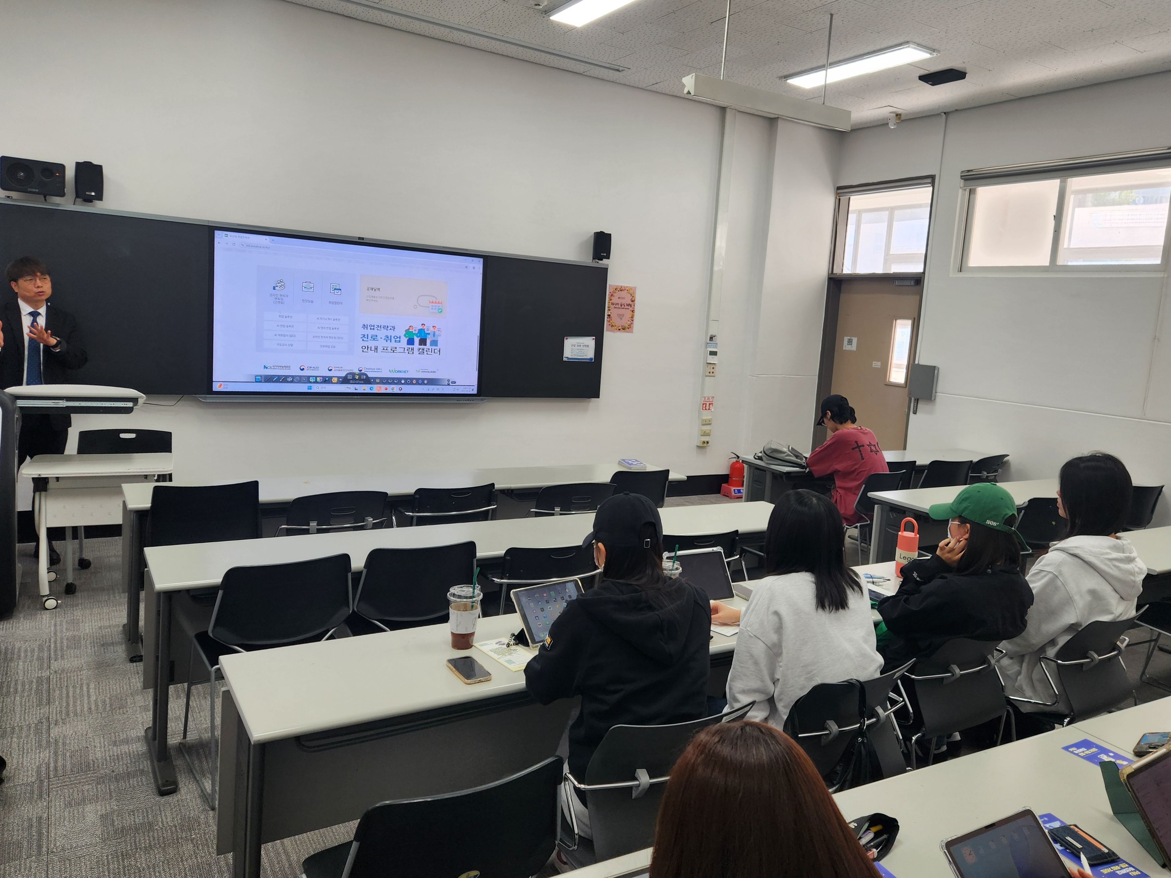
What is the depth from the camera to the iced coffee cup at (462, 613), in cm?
213.8
